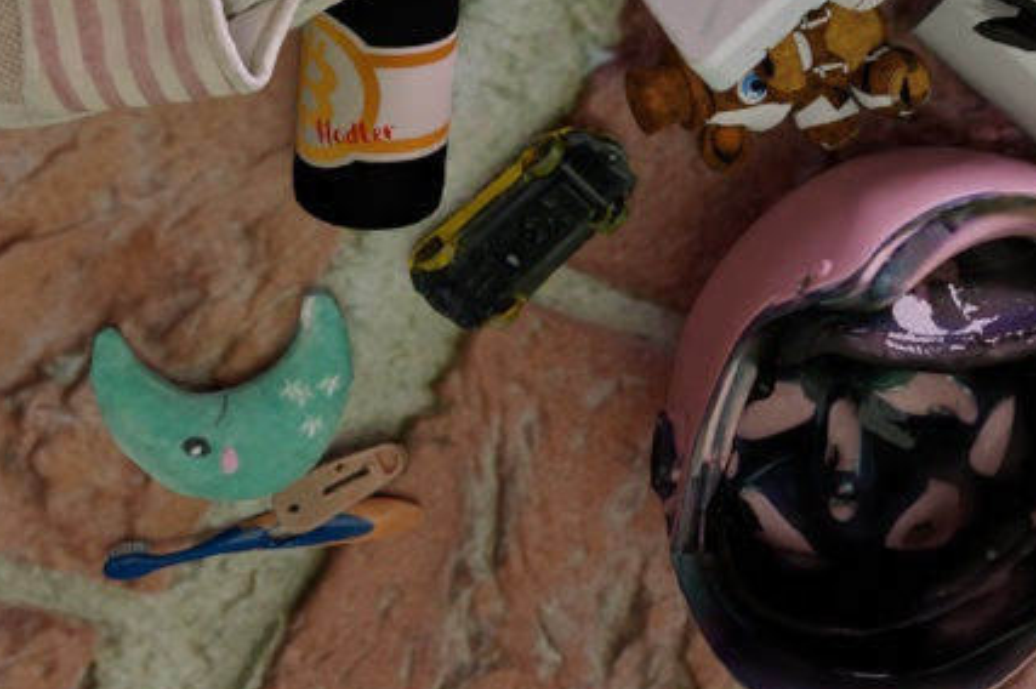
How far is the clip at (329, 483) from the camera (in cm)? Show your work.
Edge pixels: (267, 513), (406, 467)
True size ≈ 6.2 cm
Size in pixels = √((406 − 267)² + (513 − 467)²) = 146 px
Focal length ≈ 2230 px
Depth = focal length × true size / size in pixels = 2230 × 6.2 / 146 = 94.7 cm
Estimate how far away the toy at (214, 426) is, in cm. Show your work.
Edge pixels: (87, 376), (353, 375)
True size ≈ 11.0 cm
Size in pixels = √((353 − 87)² + (376 − 375)²) = 266 px
Depth = focal length × true size / size in pixels = 2230 × 11.0 / 266 = 92.2 cm
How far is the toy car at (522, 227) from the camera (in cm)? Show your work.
Edge pixels: (431, 308), (620, 144)
True size ≈ 10.3 cm
Size in pixels = √((620 − 431)² + (308 − 144)²) = 250 px
Depth = focal length × true size / size in pixels = 2230 × 10.3 / 250 = 91.9 cm
